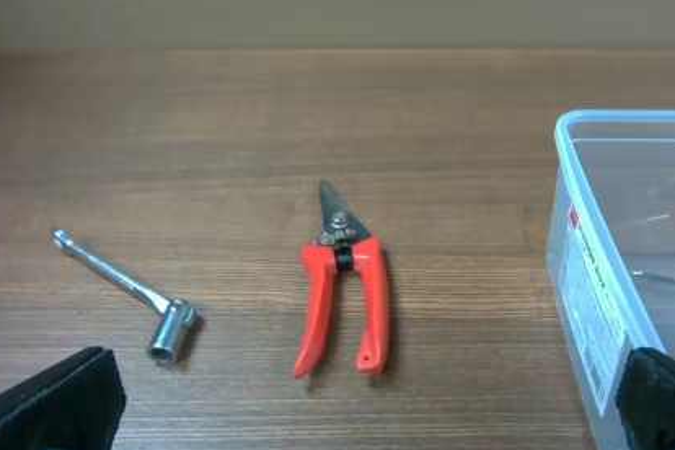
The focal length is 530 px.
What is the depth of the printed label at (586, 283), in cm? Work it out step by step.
Actual span ≈ 7.3 cm
Edge pixels: (569, 215), (612, 382)
Span in the image = √((612 - 569)² + (382 - 215)²) = 172 px
Distance from the camera = focal length × actual span / span in the image = 530 × 7.3 / 172 = 22.5 cm
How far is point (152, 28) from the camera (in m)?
0.626
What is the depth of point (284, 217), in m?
0.380
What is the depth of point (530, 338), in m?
0.292
